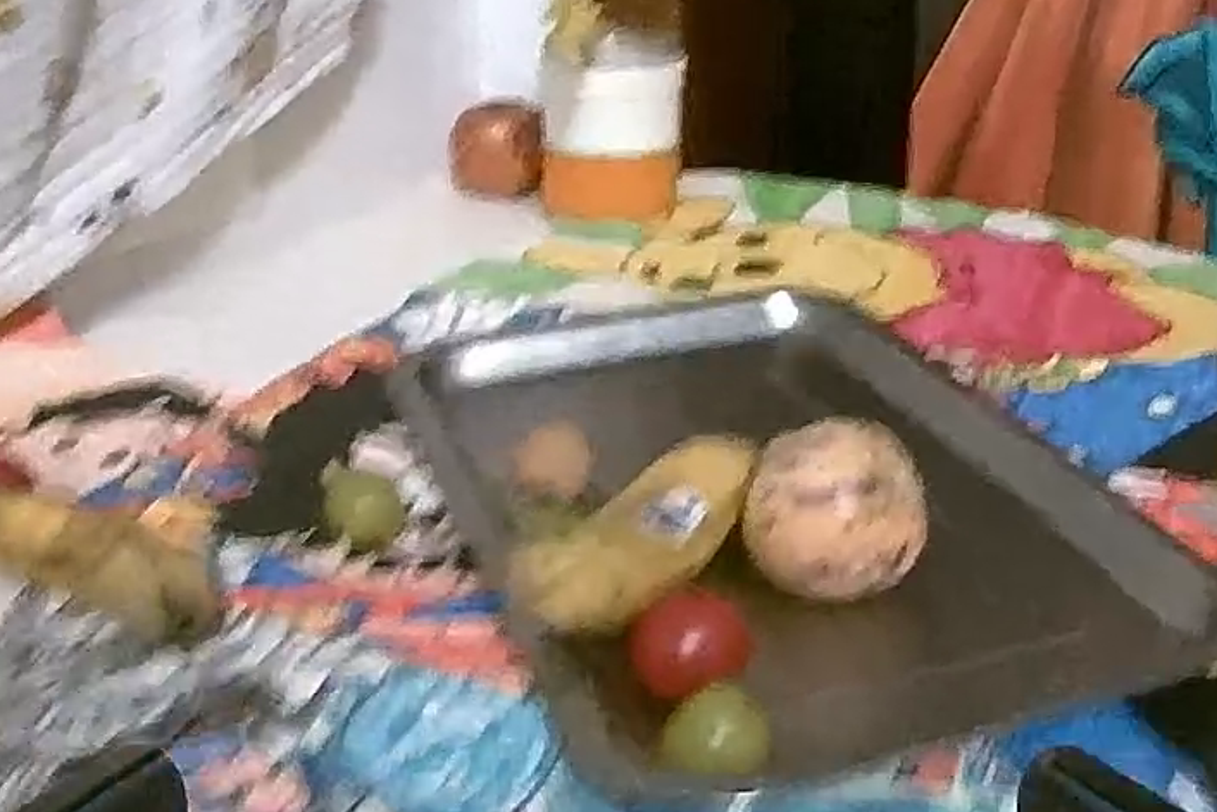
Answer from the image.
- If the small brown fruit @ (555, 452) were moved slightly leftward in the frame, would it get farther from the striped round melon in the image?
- yes
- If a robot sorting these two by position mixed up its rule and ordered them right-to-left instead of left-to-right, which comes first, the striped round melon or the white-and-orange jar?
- the striped round melon
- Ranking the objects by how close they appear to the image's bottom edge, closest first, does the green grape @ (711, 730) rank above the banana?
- yes
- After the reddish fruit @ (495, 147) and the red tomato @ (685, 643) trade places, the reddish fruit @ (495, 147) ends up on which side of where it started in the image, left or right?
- right
